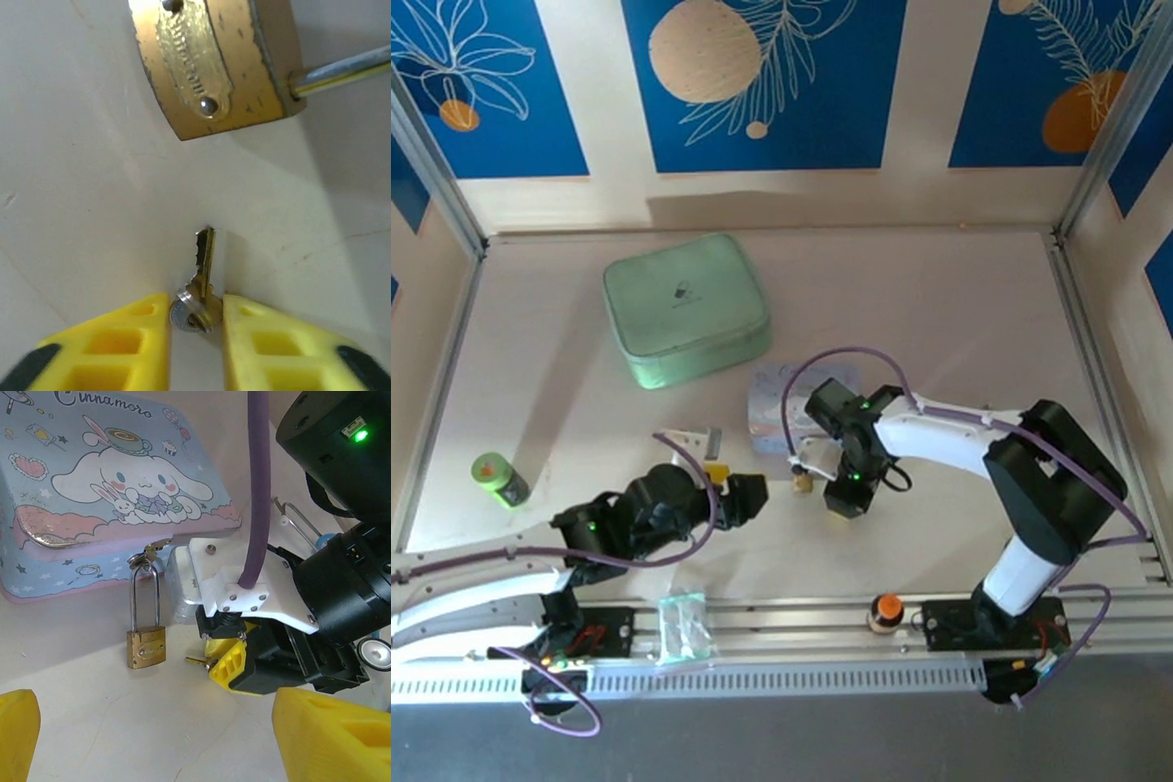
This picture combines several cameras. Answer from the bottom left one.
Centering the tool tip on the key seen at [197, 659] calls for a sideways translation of 3.6 cm to the right.
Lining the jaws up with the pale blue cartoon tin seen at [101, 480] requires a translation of 3.2 cm to the left and 4.6 cm up.
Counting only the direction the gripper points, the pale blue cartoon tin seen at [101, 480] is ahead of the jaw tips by 13.0 cm.
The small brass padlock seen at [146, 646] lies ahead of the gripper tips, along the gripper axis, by 11.4 cm.
